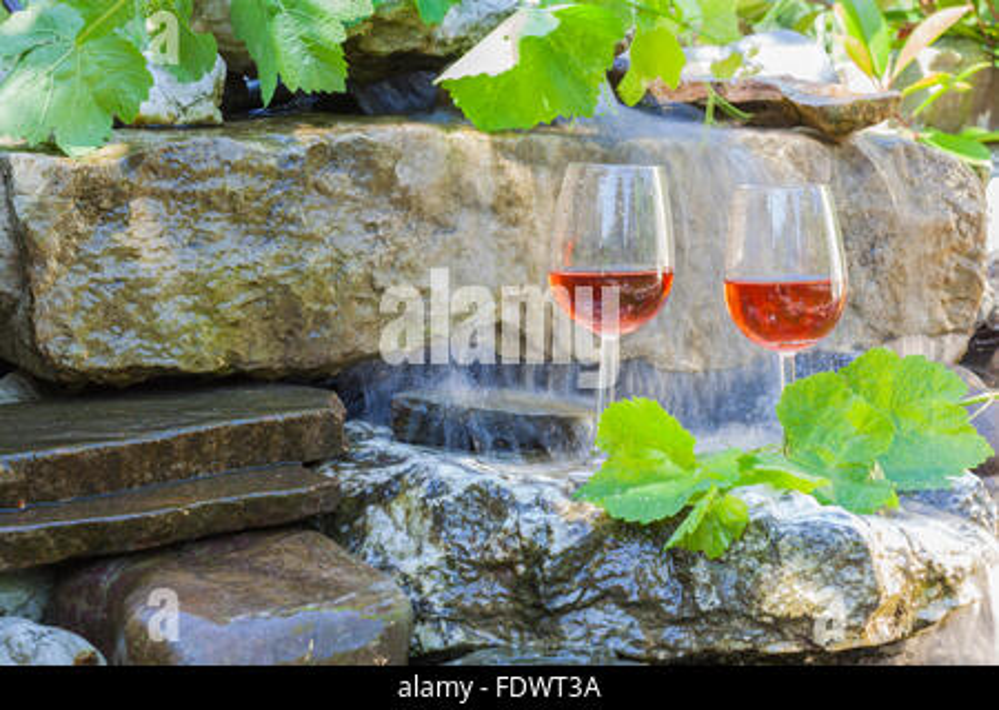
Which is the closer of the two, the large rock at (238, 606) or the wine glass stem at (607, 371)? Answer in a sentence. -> Checking the large rock at (238, 606) against the wine glass stem at (607, 371), the one with less depth is the large rock.
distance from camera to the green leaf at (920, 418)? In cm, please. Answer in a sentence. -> In camera coordinates, the green leaf at (920, 418) has a depth of 101 centimeters.
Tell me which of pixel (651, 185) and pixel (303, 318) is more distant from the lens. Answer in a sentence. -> Checking pixel (651, 185) against pixel (303, 318), the farther from the camera turns out to be pixel (303, 318).
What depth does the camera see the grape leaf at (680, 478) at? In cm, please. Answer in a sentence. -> From where the picture was taken, the grape leaf at (680, 478) is about 97 centimeters away.
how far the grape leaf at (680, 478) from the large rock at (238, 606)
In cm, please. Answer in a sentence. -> The grape leaf at (680, 478) and the large rock at (238, 606) are 28 centimeters apart.
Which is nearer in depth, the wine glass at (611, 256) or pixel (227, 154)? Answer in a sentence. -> Of the wine glass at (611, 256) and pixel (227, 154), nearest the camera position is the wine glass at (611, 256).
